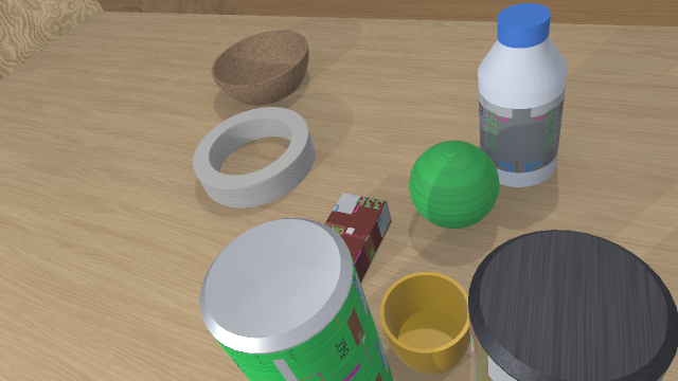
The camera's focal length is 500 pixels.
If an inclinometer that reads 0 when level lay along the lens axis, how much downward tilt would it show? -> approx. 44°
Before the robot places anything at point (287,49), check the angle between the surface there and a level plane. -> approx. 65°
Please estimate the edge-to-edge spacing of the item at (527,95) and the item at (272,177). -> approx. 140 mm
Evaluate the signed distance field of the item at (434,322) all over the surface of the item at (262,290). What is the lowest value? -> approx. 4 mm
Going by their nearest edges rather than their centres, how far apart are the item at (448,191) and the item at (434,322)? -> approx. 48 mm
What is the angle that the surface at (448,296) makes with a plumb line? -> approx. 5°
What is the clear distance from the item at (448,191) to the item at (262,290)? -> approx. 87 mm
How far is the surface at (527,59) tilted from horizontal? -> approx. 59°
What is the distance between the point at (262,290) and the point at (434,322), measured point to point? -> approx. 140 mm
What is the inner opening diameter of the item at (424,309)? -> approx. 45 mm
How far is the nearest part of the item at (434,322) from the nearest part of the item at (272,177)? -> approx. 153 mm
